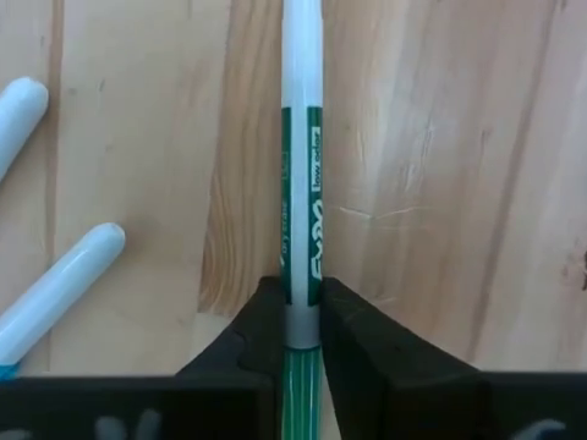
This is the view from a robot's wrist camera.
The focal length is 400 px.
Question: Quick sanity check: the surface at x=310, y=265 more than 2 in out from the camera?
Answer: Yes.

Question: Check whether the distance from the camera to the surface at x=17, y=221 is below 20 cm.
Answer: Yes.

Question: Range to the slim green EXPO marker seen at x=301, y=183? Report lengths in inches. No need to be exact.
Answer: About 3 in.

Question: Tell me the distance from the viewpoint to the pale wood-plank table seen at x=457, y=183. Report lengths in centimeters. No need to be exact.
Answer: About 9 cm.

